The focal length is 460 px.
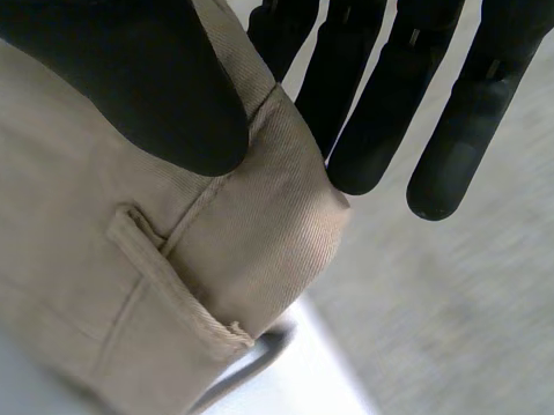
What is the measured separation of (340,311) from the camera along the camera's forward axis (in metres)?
0.581

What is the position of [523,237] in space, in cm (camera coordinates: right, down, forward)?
(28.5, 3.5, 51.3)

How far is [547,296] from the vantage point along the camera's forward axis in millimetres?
507

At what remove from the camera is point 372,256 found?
1.858ft

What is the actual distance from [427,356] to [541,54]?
37.9 centimetres

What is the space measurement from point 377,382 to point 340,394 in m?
0.080

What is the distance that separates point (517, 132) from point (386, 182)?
0.159 metres

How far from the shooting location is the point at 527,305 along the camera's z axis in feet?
1.686

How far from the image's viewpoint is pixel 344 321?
0.580m

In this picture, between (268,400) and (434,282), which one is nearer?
(268,400)

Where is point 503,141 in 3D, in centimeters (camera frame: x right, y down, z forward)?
(26.3, -7.7, 51.6)

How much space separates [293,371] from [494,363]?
0.846 ft

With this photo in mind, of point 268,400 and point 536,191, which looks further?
point 536,191

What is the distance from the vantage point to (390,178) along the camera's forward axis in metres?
0.557

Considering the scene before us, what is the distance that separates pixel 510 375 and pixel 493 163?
250 millimetres

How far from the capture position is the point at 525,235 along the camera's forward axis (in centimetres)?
51.2

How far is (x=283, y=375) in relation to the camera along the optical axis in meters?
0.419

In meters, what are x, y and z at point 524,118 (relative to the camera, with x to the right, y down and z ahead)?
(0.284, -0.102, 0.509)

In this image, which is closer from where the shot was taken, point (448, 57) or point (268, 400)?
point (268, 400)

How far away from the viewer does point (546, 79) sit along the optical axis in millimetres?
500

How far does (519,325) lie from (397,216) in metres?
0.189
